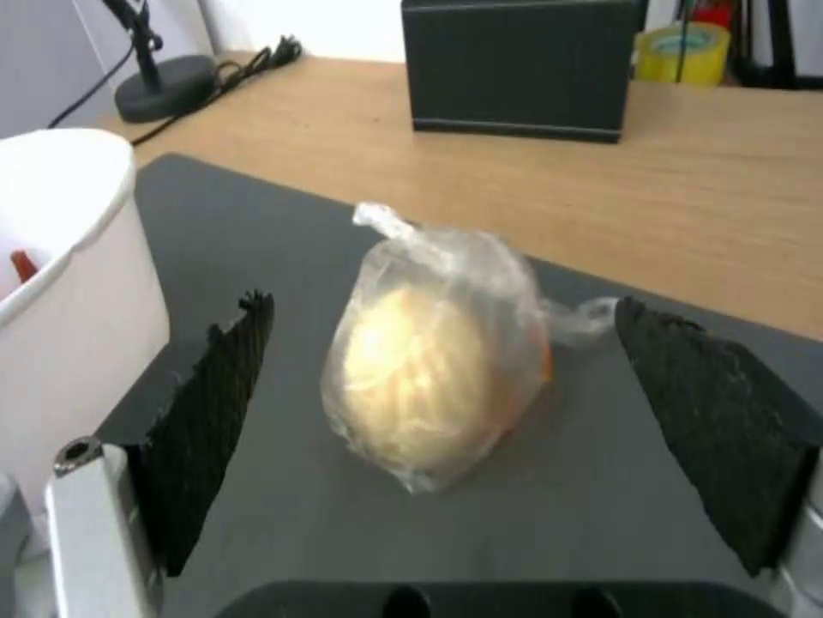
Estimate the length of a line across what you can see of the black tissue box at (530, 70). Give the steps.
Actual size: about 19.6 cm
Edge pixels: (407, 70), (629, 70)
Size in pixels = 629 - 407 = 222 px
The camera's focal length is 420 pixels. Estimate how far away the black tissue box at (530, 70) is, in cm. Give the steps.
Distance = focal length * actual size / size in pixels = 420 * 19.6 / 222 = 37.1 cm
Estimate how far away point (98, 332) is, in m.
0.20
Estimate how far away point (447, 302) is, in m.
0.15
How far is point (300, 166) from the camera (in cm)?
42.2
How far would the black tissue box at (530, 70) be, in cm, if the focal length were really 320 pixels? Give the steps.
Distance = focal length * actual size / size in pixels = 320 * 19.6 / 222 = 28.3 cm
